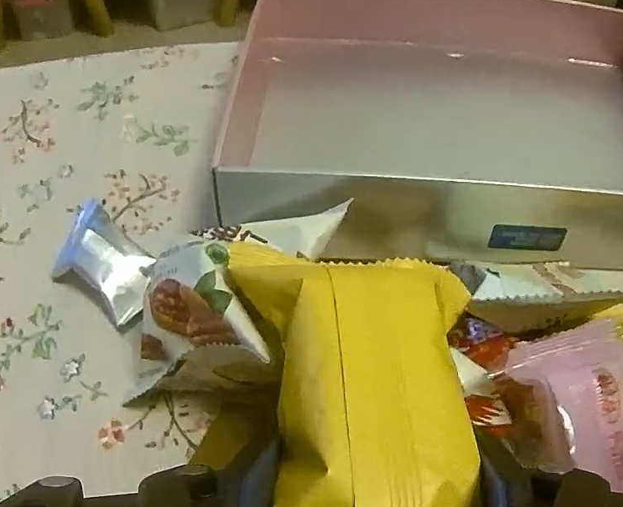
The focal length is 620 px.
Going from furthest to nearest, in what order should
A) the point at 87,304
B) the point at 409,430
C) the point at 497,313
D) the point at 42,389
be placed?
1. the point at 87,304
2. the point at 42,389
3. the point at 497,313
4. the point at 409,430

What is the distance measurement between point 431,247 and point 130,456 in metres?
0.140

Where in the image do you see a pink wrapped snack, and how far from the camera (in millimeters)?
(595,409), 155 millimeters

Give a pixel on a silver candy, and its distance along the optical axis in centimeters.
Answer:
(99,268), 24.4 centimeters

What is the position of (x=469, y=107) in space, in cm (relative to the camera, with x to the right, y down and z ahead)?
(8.8, -8.4, 33.9)

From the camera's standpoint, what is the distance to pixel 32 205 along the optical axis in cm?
28.8

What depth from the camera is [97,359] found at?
0.229 m

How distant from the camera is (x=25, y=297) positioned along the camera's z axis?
250mm

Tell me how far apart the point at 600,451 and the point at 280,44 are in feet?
1.018

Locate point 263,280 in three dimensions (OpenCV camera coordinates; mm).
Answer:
(-13, 7, 170)

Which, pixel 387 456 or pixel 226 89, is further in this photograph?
pixel 226 89

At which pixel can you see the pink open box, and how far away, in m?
[461, 109], 0.337 m

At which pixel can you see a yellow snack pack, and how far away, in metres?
(378, 384), 0.128 metres

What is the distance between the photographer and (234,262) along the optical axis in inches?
7.22

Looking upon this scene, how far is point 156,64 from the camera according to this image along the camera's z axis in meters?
0.372

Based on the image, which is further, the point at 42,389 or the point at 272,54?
the point at 272,54

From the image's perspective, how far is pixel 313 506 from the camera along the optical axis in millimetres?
111

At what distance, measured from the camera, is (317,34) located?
380 mm

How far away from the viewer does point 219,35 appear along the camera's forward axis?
1046mm

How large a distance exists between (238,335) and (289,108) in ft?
0.608
